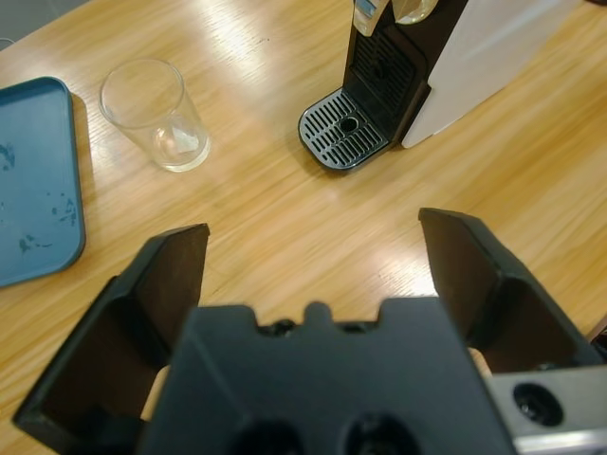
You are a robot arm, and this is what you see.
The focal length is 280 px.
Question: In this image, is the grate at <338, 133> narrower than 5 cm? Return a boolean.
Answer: false

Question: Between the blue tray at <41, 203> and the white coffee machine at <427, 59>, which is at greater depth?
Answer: the blue tray

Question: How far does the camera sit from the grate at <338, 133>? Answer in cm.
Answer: Close to 29.8 cm.

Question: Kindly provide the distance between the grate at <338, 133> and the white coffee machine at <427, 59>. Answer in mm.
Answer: Somewhere around 114 mm.

